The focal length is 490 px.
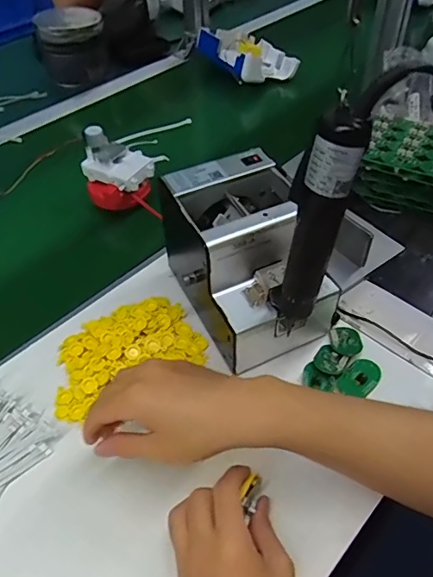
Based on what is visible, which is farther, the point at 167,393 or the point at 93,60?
the point at 93,60

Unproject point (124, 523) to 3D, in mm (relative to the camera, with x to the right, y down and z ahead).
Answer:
(-81, 209, 432)

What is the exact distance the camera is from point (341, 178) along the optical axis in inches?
13.69

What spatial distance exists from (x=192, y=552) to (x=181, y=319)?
266 millimetres

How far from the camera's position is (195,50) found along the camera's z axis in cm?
102.1

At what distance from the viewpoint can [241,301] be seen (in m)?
0.488

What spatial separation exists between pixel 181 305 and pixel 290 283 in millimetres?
188

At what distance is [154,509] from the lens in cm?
43.6

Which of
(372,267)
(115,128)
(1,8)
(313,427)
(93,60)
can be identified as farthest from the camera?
(1,8)

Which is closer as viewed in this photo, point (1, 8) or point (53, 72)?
point (53, 72)

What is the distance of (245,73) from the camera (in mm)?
895

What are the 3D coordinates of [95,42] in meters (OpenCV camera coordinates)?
(-0.226, -0.460, 0.928)

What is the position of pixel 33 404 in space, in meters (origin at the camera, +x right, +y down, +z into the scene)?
(-0.186, 0.119, 0.502)

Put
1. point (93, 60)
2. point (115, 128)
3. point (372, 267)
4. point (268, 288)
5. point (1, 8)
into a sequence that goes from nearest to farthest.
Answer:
point (268, 288) < point (372, 267) < point (93, 60) < point (115, 128) < point (1, 8)

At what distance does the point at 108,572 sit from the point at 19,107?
809 mm

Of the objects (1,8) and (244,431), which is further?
(1,8)

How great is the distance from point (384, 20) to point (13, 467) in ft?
2.519

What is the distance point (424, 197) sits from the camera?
2.178 feet

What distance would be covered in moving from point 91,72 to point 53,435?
29.32 inches

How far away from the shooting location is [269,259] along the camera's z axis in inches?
20.95

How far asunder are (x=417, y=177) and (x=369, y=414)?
396 millimetres

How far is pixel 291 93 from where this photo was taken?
0.968 metres

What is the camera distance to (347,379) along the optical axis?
19.92 inches
